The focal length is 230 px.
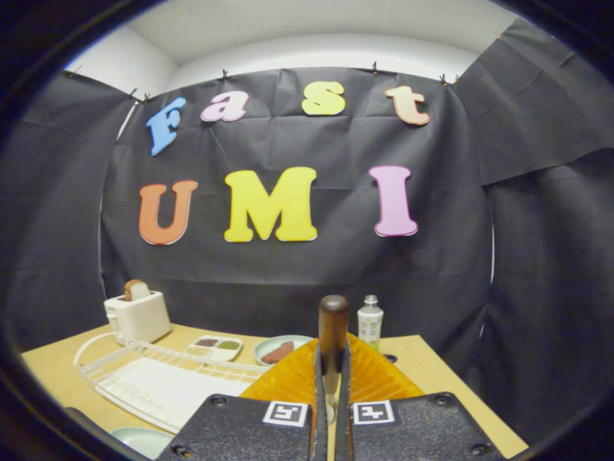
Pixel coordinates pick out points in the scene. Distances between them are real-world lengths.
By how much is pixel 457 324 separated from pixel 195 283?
1.078 metres

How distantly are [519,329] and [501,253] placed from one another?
1.126 ft

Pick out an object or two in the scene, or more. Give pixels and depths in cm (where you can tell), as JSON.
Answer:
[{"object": "spoon", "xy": [333, 335], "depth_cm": 10.4}, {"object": "table", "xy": [52, 375]}]

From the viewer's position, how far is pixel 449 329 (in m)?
0.716

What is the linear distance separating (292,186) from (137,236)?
782 mm

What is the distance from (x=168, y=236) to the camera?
2.863 ft

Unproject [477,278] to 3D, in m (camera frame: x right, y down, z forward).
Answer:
(0.664, 0.208, 0.712)

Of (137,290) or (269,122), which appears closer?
(137,290)

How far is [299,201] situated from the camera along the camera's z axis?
0.855m

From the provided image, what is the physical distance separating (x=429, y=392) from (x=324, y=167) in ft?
2.891

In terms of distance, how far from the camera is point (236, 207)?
86.7 centimetres

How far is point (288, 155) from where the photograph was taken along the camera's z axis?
876mm

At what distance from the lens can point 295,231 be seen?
0.845 m

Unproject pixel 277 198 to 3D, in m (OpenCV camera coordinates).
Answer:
(-0.113, -0.137, 0.862)

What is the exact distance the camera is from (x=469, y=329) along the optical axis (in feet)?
2.278

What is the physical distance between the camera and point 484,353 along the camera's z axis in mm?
597

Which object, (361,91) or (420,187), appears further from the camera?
(361,91)

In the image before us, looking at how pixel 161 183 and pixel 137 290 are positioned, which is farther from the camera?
pixel 161 183
